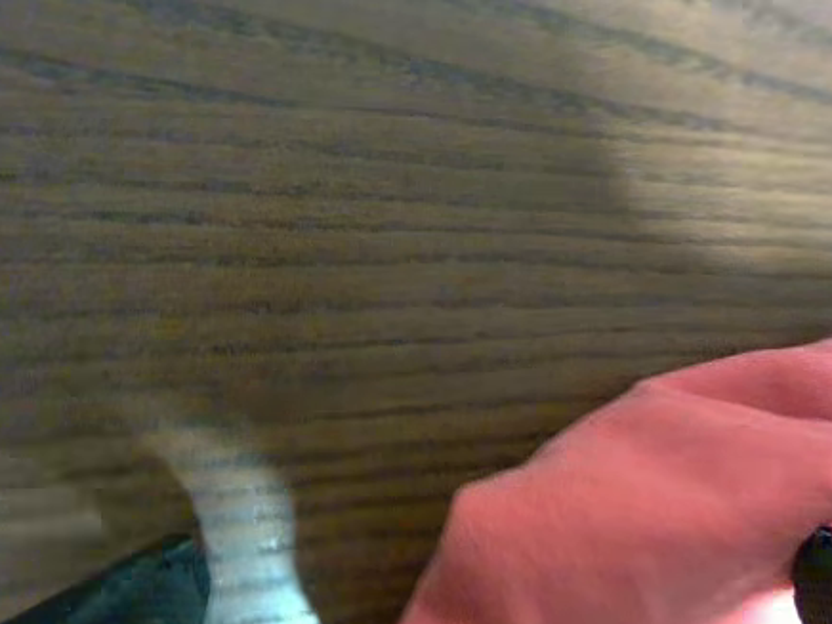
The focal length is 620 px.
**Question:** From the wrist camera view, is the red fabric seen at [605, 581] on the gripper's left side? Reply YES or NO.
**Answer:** NO

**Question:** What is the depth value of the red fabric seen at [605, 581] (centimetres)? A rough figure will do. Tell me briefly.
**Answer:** Close to 9 cm.

